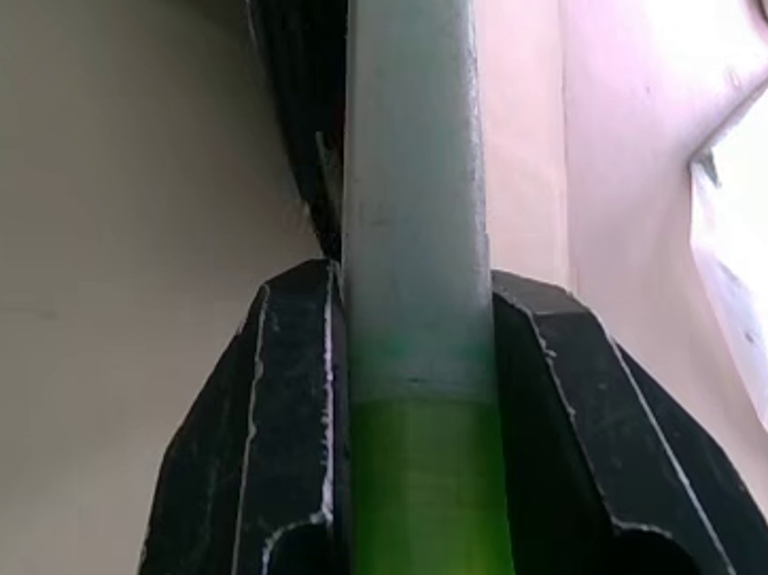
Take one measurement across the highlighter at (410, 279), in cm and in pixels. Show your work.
True size ≈ 1.6 cm
Edge pixels: (343, 285), (489, 272)
Size in the image = √((489 − 343)² + (285 − 272)²) = 147 px
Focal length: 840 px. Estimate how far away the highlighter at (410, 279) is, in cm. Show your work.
Depth = focal length × true size ÷ size in the image = 840 × 1.6 ÷ 147 = 9.1 cm
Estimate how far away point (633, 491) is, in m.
0.062
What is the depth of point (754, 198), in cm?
43.9
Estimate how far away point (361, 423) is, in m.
0.084
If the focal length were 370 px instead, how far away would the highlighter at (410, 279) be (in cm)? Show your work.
Depth = focal length × true size ÷ size in the image = 370 × 1.6 ÷ 147 = 4.0 cm
